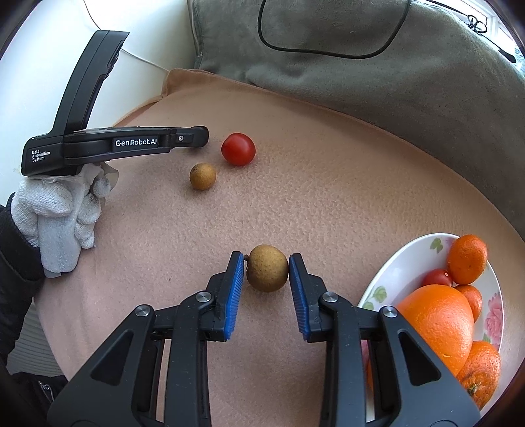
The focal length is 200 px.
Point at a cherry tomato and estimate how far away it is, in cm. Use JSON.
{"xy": [238, 148], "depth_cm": 18.6}
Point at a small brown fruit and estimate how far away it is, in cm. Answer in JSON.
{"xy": [266, 272], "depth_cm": 11.5}
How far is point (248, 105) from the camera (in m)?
0.265
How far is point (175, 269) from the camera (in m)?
0.141
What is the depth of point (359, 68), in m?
0.162
